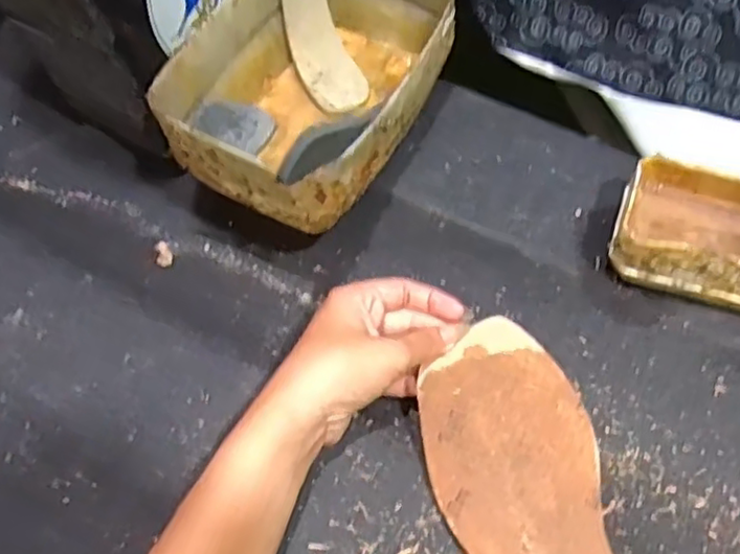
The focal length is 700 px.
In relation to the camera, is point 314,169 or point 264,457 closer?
point 264,457

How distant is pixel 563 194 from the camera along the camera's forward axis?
0.438 meters

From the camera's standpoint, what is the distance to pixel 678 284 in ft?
1.253

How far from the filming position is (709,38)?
0.485 metres

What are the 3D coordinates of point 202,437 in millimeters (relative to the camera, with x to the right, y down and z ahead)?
(-89, 86, 378)

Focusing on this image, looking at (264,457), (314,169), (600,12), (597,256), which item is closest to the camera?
(264,457)

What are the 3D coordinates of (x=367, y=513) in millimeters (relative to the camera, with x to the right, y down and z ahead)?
(-1, 120, 350)

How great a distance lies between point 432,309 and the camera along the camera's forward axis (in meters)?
0.392

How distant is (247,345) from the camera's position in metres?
0.411

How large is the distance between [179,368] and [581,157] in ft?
0.914

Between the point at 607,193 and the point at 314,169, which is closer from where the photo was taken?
the point at 314,169

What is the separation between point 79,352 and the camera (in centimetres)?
40.6

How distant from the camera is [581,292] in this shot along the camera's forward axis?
410 millimetres

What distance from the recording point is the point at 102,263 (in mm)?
451

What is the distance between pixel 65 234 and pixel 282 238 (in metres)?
0.137

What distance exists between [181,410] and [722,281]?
30.2cm

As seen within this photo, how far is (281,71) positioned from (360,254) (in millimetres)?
138

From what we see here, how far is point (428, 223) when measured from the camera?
44.1 centimetres

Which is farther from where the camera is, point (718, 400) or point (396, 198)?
point (396, 198)

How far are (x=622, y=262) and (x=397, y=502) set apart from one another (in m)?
0.180

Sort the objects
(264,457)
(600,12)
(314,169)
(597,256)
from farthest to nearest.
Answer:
(600,12)
(597,256)
(314,169)
(264,457)

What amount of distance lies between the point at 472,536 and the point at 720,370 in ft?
0.570

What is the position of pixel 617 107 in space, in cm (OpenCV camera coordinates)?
(18.2, -12.5, 51.3)
